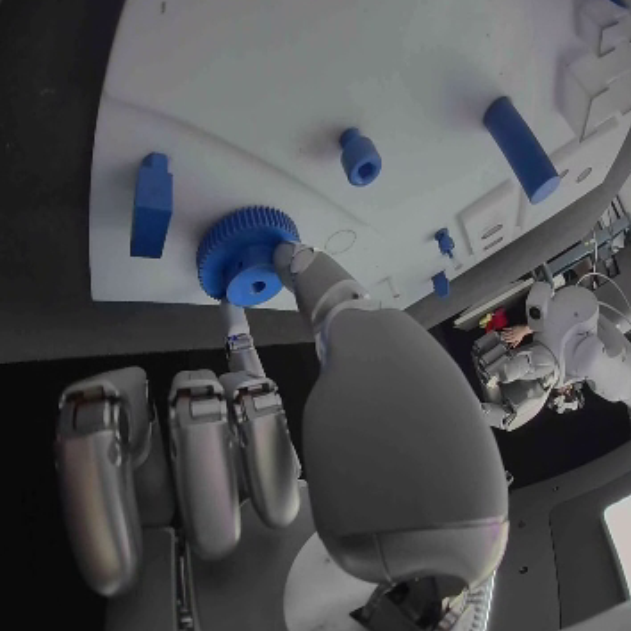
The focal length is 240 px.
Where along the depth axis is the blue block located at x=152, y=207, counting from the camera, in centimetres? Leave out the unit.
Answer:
6.1
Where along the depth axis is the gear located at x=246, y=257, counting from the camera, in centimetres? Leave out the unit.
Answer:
12.1
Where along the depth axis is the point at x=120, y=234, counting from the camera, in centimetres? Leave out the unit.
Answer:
8.7
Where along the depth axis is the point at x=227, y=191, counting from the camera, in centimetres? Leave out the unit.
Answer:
9.7
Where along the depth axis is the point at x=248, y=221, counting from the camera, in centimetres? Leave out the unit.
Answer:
11.0
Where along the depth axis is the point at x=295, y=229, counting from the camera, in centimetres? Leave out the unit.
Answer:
12.9
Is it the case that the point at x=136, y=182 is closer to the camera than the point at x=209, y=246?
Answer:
Yes.
